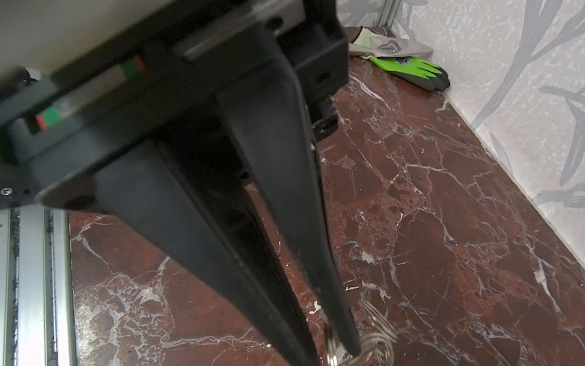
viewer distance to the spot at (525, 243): 18.1 inches
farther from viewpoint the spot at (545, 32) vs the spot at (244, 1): the spot at (545, 32)
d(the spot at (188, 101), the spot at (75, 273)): 14.3 inches
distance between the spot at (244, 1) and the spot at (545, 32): 25.6 inches
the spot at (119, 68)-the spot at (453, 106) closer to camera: the spot at (119, 68)
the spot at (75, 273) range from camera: 14.1 inches
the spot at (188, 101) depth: 3.2 inches
